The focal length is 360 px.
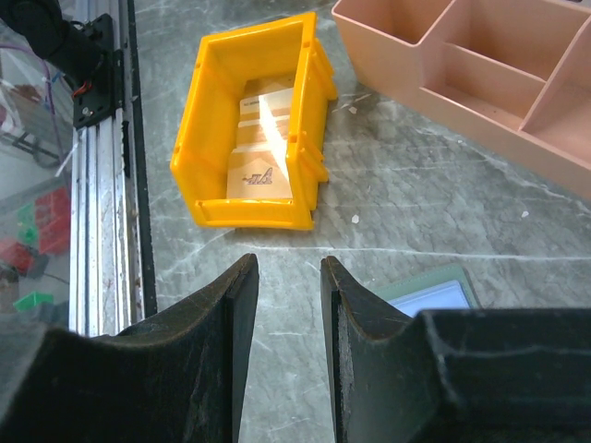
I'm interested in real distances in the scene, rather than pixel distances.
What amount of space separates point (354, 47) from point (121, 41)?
411 mm

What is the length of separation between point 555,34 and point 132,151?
44.5 cm

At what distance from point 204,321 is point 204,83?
307 millimetres

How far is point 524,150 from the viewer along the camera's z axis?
0.858 ft

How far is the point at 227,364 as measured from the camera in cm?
10.1

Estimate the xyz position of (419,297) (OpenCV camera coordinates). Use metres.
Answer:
(0.091, 0.061, 0.280)

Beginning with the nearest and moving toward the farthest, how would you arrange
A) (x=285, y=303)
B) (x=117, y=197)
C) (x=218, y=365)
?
(x=218, y=365)
(x=285, y=303)
(x=117, y=197)

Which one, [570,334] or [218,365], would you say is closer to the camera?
[570,334]

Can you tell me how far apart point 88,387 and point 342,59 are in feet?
1.281

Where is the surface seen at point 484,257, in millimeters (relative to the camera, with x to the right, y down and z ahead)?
(138, 30, 274)

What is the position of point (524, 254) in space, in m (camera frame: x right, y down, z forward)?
(0.164, 0.026, 0.265)

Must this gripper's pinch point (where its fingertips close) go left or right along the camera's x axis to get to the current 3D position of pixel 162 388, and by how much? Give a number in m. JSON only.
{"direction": "left", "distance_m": 0.019}

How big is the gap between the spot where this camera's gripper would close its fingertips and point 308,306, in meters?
0.175

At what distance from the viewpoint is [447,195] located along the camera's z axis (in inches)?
11.73

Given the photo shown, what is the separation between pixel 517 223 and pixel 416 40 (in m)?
0.185

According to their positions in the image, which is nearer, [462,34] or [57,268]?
[462,34]

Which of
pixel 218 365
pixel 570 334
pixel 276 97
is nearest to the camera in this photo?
pixel 570 334

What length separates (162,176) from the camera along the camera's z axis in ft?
1.400

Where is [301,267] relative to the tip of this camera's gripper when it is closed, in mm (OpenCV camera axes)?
(2, 27, 177)

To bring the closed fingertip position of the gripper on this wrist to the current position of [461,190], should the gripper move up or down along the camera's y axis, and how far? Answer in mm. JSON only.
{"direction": "up", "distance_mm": 40}

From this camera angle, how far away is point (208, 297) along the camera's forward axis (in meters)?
0.099

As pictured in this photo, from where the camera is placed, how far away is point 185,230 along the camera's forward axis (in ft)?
1.278

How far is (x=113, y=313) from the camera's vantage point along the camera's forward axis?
39.2 cm

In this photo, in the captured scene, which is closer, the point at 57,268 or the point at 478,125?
the point at 478,125

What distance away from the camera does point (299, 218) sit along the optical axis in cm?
30.1

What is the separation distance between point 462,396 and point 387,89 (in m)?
0.333

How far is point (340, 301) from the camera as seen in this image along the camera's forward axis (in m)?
0.096
